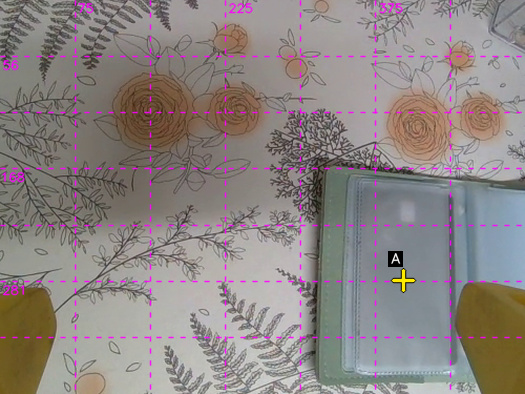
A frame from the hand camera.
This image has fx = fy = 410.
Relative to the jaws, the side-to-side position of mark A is 8 centimetres right.
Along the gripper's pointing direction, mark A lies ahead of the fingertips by 9 centimetres.
